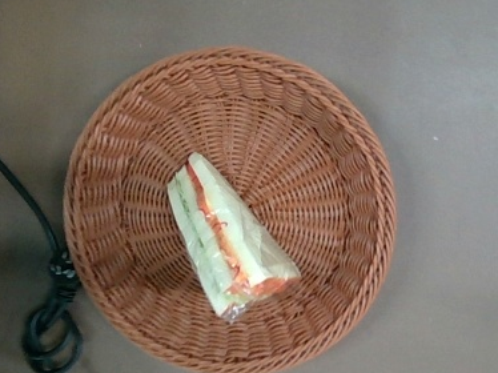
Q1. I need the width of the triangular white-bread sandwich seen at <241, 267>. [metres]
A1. 0.063 m.

